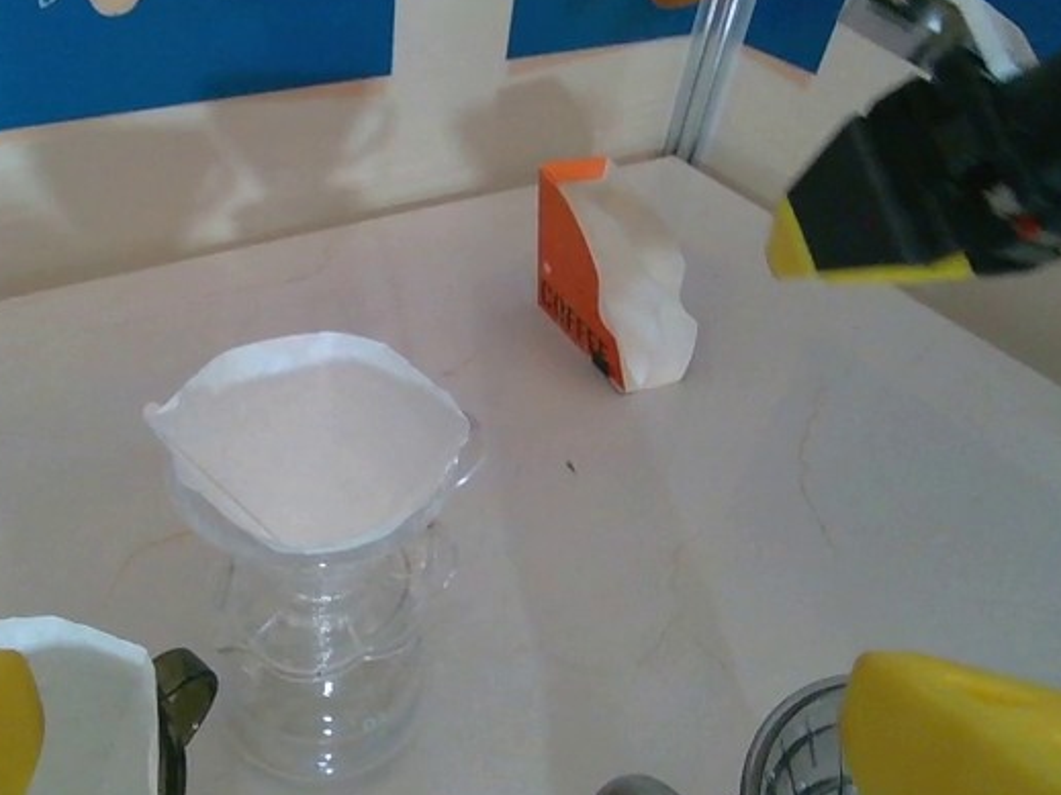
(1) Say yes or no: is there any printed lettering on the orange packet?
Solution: Yes, there is
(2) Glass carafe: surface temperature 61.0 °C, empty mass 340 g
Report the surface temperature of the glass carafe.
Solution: 61.0 °C
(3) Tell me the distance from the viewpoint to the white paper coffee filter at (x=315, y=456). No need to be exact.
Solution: About 287 mm.
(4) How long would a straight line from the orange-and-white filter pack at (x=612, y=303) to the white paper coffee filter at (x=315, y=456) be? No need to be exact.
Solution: That's roughly 341 mm.
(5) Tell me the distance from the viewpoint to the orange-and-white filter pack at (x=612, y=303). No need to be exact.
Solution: I'd say 569 mm.
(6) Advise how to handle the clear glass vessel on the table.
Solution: Grip it gently and keep it upright
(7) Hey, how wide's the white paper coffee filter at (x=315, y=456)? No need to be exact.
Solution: 94 mm or so.
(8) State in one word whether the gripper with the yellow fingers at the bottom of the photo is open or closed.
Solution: Open
